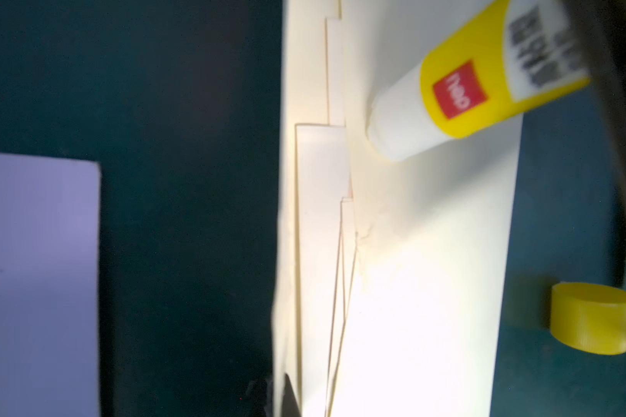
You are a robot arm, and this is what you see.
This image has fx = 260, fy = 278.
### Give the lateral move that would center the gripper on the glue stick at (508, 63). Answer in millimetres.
About 52 mm right, I think.

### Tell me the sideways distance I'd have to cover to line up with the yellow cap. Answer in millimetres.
It comes to 142 mm right.

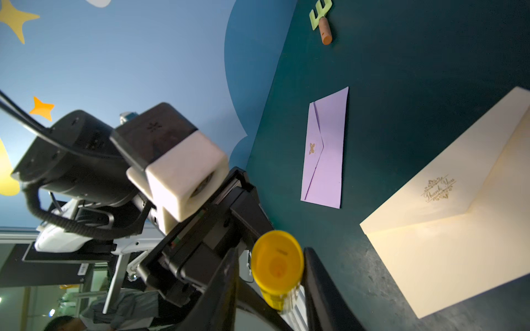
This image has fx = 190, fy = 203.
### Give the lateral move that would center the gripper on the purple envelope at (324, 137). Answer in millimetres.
About 119 mm right, I think.

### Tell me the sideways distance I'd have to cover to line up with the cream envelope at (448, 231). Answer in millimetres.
It comes to 193 mm right.

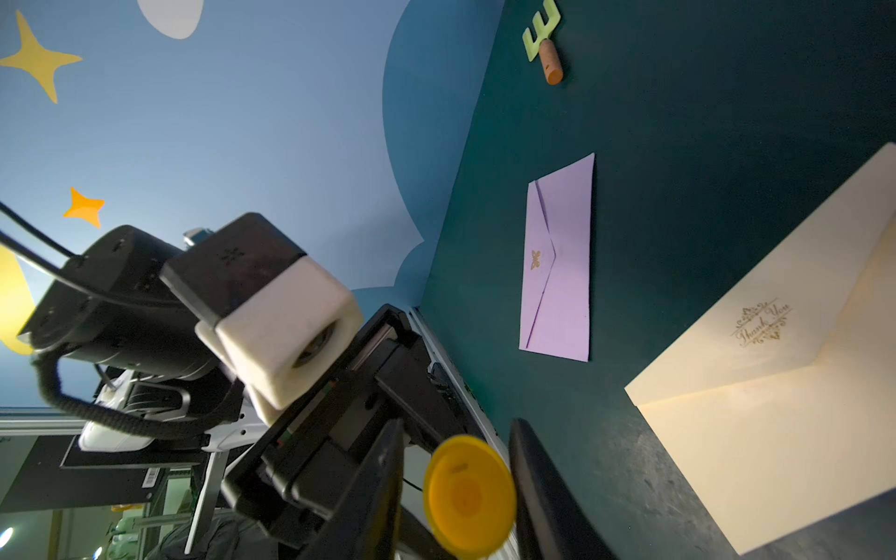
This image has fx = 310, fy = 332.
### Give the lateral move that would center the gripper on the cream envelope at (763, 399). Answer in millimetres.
About 198 mm right, I think.

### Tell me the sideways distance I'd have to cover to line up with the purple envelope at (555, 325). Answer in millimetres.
It comes to 119 mm right.

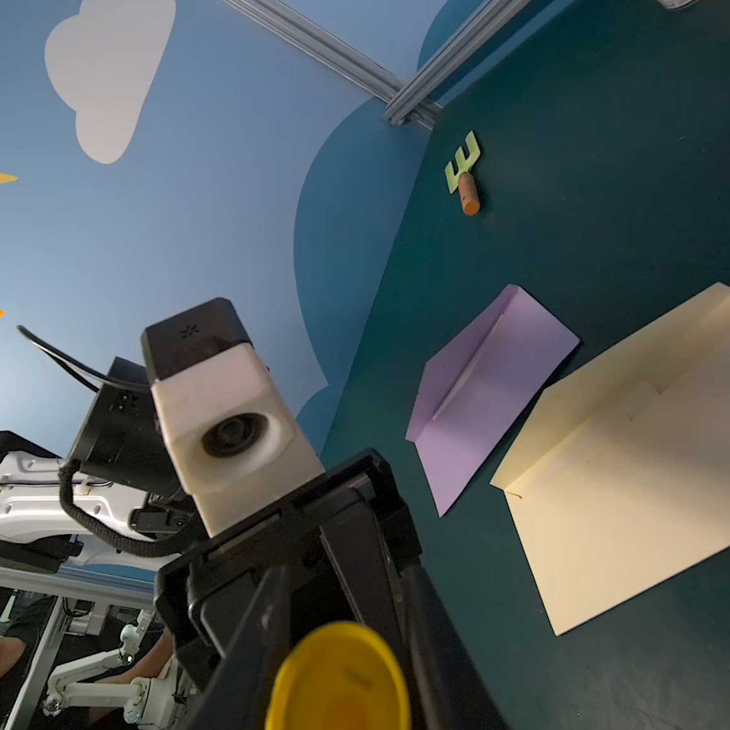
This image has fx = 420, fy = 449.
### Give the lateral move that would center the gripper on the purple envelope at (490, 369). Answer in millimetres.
About 160 mm right, I think.

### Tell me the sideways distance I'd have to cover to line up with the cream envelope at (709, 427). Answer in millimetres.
It comes to 221 mm right.

